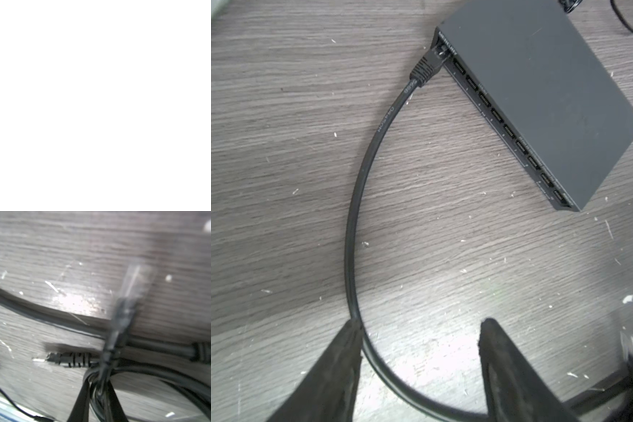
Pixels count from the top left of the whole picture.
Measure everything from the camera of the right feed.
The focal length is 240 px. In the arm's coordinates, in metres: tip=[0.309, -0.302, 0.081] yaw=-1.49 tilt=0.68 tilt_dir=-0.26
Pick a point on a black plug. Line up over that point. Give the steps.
Black plug: pixel (425, 66)
Where the gripper would land: (389, 296)
Gap right in the picture: about 0.020 m
Gap up in the picture: about 0.145 m
Picture right, in the arm's axes = (cos(yaw), sin(yaw)) = (cos(-1.49), sin(-1.49)) = (0.081, -0.997)
Picture up, in the arm's axes = (-sin(yaw), cos(yaw)) = (0.997, 0.081)
Move = gap right * picture right + gap up * picture up = 0.020 * (0.081, -0.997) + 0.145 * (0.997, 0.081) = (0.146, -0.008) m
New position = tip + move = (0.309, -0.302) + (0.146, -0.008) = (0.455, -0.310) m
Length of the move = sqrt(0.146^2 + (-0.008)^2) = 0.146 m
Lined up already (within 0.02 m)? 0.146 >= 0.02, so no
